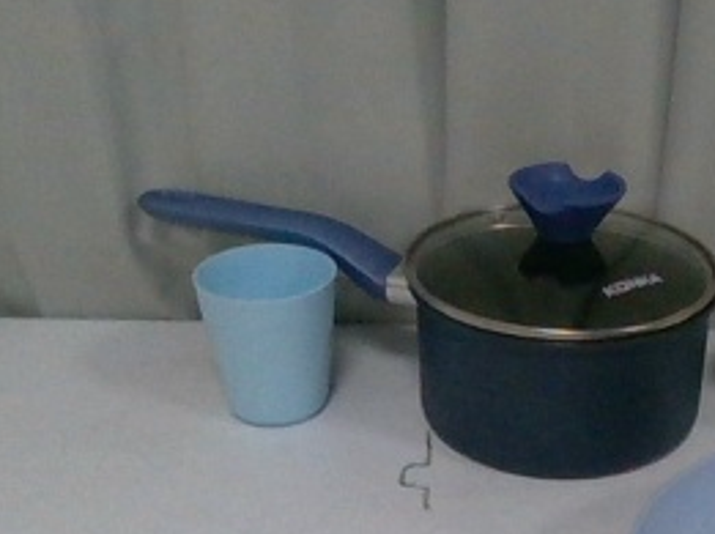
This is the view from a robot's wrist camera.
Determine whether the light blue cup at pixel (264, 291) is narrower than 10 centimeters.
yes
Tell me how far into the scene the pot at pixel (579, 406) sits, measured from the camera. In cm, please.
Maybe 54.5 centimeters.
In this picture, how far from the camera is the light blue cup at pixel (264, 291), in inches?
That's 24.3 inches.
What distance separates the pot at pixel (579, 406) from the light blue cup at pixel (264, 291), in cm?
They're about 19.8 centimeters apart.
